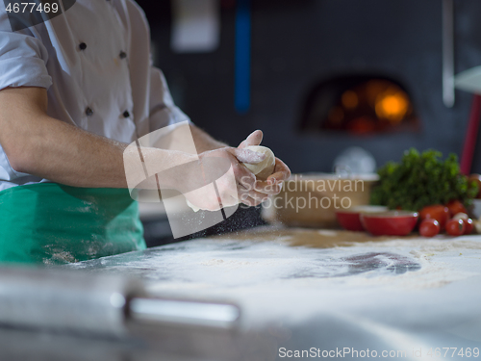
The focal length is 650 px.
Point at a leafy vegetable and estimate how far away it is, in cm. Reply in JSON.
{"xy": [422, 182], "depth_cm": 158.1}
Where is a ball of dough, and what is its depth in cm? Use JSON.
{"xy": [255, 168], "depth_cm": 121.1}
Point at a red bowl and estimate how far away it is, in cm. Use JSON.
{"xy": [390, 222], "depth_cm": 143.2}
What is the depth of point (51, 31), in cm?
125.1
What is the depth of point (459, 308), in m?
0.915
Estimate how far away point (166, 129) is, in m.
1.508
